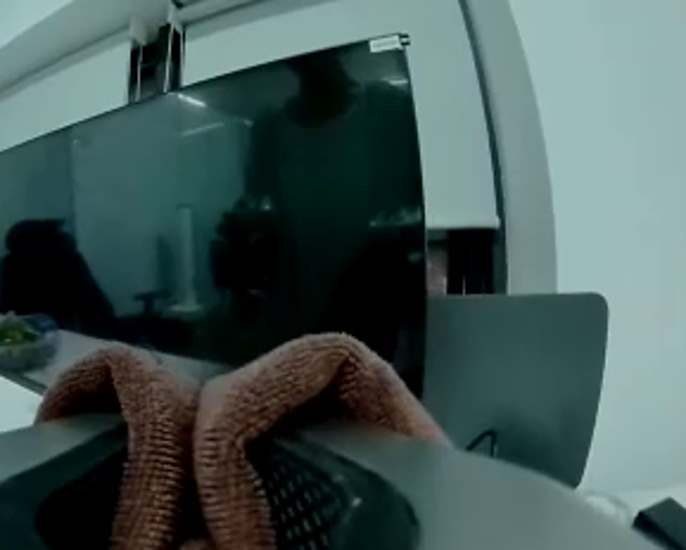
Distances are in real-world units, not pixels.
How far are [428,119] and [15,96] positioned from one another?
138.5cm

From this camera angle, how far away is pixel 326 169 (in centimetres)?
26.9

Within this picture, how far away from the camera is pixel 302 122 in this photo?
0.878ft

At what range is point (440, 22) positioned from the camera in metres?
0.689

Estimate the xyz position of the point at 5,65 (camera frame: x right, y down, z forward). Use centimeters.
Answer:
(-112.2, -73.1, 73.4)

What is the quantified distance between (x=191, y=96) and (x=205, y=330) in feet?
0.712

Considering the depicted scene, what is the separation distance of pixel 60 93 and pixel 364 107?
1.119 m

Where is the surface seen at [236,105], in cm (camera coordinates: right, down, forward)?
(-8.4, -14.4, 27.4)

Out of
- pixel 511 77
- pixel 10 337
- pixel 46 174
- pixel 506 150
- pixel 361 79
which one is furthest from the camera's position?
pixel 506 150

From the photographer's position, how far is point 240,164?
0.915 ft

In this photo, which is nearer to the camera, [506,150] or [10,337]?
[10,337]

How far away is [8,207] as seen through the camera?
13.69 inches

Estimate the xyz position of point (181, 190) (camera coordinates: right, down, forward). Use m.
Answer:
(-0.140, -0.074, 0.290)

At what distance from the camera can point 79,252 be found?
32.1 cm

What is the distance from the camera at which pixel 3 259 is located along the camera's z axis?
358 millimetres

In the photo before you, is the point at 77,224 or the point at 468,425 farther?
the point at 468,425

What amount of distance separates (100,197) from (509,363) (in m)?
0.474

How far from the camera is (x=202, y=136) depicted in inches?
11.08

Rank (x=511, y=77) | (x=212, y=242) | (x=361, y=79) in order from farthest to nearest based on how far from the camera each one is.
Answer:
1. (x=511, y=77)
2. (x=212, y=242)
3. (x=361, y=79)

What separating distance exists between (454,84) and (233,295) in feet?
2.132

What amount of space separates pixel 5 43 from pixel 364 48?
125.1 cm

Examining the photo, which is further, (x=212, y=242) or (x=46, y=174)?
(x=46, y=174)

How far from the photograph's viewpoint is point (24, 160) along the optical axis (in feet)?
1.090
